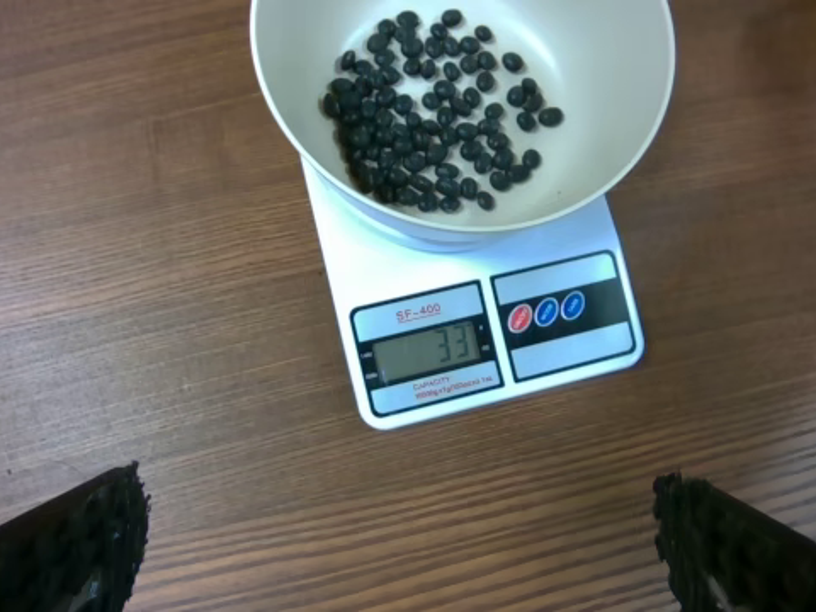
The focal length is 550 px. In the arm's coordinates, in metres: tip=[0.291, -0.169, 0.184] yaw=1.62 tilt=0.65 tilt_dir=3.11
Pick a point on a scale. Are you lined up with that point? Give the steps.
Scale: pixel (478, 325)
Where the gripper would land, going straight down: (390, 445)
Offset right in the image ~ 0.044 m
Offset up in the image ~ 0.060 m
Image right, in the arm's axes = (cos(yaw), sin(yaw)) = (cos(1.62), sin(1.62)) = (-0.049, 0.999)
Image up, in the arm's axes = (-sin(yaw), cos(yaw)) = (-0.999, -0.049)
Move = offset right * image right + offset up * image up = 0.044 * (-0.049, 0.999) + 0.060 * (-0.999, -0.049) = (-0.062, 0.041) m
Target = tip + move = (0.291, -0.169) + (-0.062, 0.041) = (0.229, -0.128) m
Distance to move = sqrt((-0.062)**2 + 0.041**2) = 0.074 m
Lined up (within 0.02 m)? 0.074 >= 0.02, so no
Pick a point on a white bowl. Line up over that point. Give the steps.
White bowl: pixel (592, 45)
Where the gripper would land, going straight down: (390, 445)
Offset right in the image ~ 0.092 m
Offset up in the image ~ 0.188 m
Image right, in the arm's axes = (cos(yaw), sin(yaw)) = (cos(1.62), sin(1.62)) = (-0.049, 0.999)
Image up, in the arm's axes = (-sin(yaw), cos(yaw)) = (-0.999, -0.049)
Move = offset right * image right + offset up * image up = 0.092 * (-0.049, 0.999) + 0.188 * (-0.999, -0.049) = (-0.192, 0.083) m
Target = tip + move = (0.291, -0.169) + (-0.192, 0.083) = (0.099, -0.086) m
Distance to move = sqrt((-0.192)**2 + 0.083**2) = 0.209 m
Lined up to begin with (within 0.02 m)? 0.209 >= 0.02, so no
